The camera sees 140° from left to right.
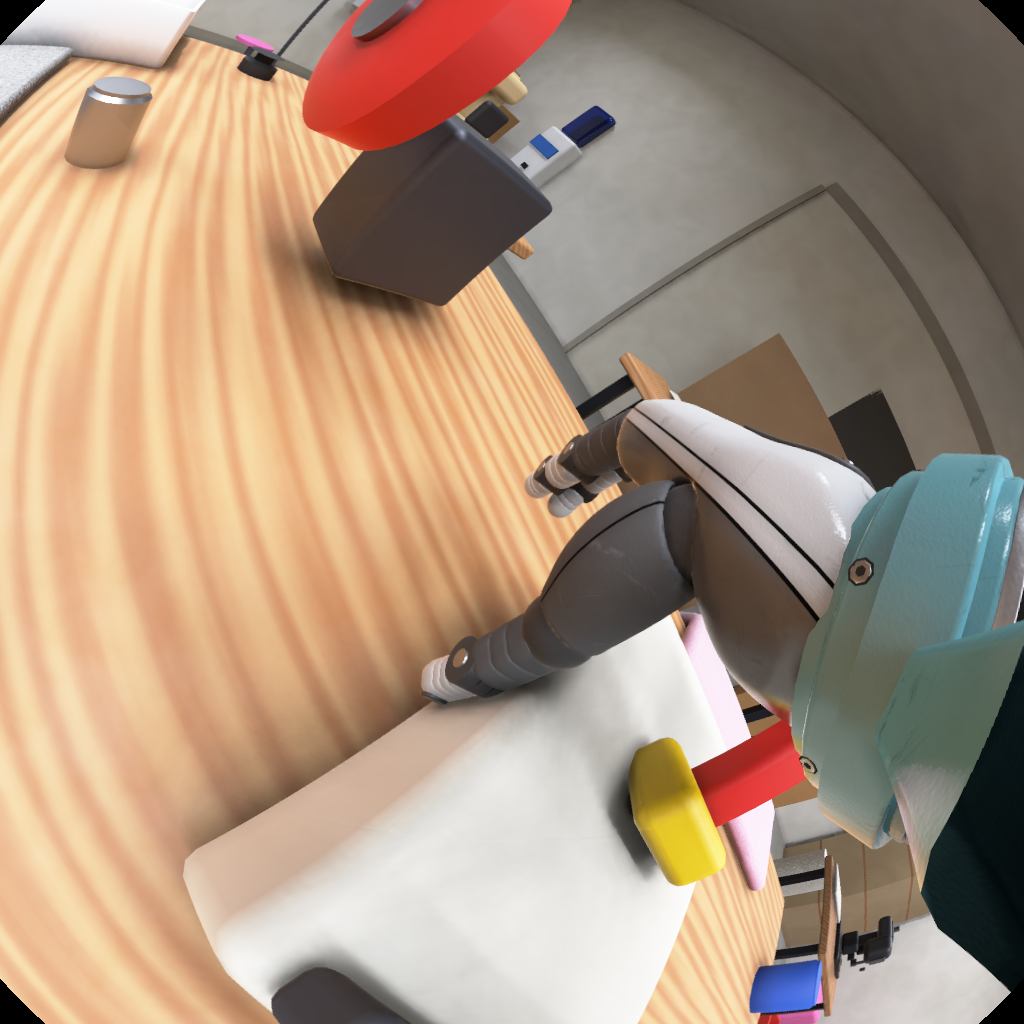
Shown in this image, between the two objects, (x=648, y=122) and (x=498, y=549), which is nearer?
(x=498, y=549)

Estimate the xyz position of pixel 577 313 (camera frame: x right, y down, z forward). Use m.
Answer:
(0.605, -1.833, 3.529)

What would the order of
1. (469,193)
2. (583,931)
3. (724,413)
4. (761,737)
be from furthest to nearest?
(724,413) > (469,193) > (761,737) > (583,931)

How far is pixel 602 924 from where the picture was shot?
3.08 inches

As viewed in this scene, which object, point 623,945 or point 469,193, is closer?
point 623,945

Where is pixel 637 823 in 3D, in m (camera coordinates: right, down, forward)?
(0.037, 0.093, 0.096)

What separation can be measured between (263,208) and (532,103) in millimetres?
5413

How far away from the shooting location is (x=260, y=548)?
0.499ft

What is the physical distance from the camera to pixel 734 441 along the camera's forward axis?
7.8 cm

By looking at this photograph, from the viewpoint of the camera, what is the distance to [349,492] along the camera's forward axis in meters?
0.202

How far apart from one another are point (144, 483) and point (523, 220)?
289 millimetres

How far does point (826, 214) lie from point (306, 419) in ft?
13.469

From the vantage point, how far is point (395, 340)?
29.2 cm

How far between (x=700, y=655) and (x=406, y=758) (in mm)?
422

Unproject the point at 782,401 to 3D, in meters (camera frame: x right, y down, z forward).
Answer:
(1.699, -0.694, 2.181)

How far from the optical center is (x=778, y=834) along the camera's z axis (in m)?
2.954

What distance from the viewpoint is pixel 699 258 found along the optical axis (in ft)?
9.158

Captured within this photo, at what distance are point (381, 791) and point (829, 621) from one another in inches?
3.80

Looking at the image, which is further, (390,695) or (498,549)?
(498,549)

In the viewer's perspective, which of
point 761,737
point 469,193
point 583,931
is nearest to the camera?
point 583,931

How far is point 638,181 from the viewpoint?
2.930 metres

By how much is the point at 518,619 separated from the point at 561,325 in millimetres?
3968

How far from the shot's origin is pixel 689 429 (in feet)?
0.304
